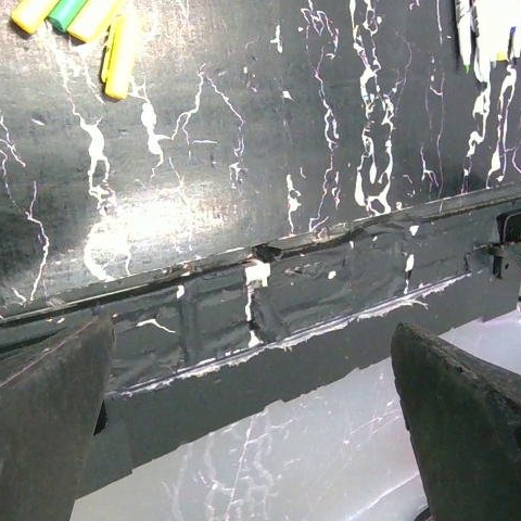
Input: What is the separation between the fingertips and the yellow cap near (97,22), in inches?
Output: 7.1
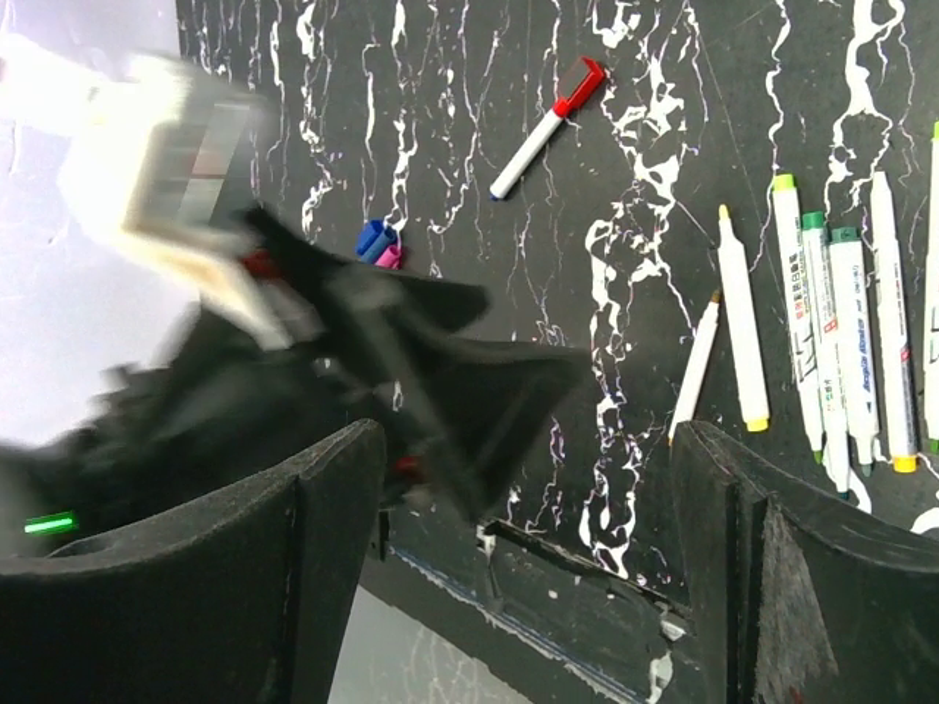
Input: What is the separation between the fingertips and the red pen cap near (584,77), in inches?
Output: 10.5
